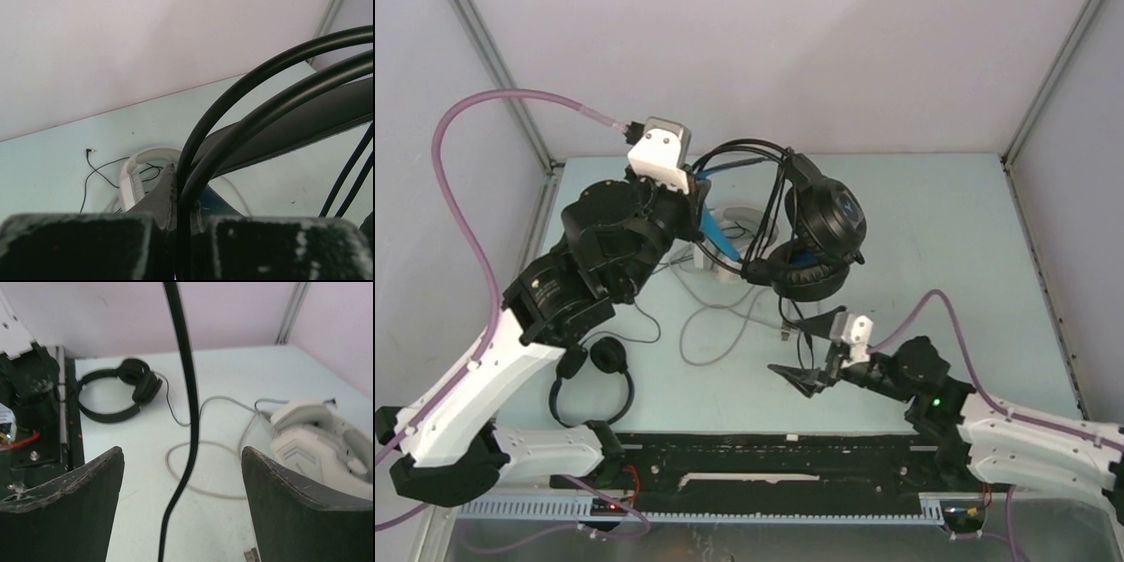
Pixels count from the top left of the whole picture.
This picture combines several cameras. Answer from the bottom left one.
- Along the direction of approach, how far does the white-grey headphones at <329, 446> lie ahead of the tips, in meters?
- The white-grey headphones at <329, 446> is 0.123 m ahead.
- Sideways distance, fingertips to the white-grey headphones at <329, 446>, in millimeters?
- Close to 215 mm right.
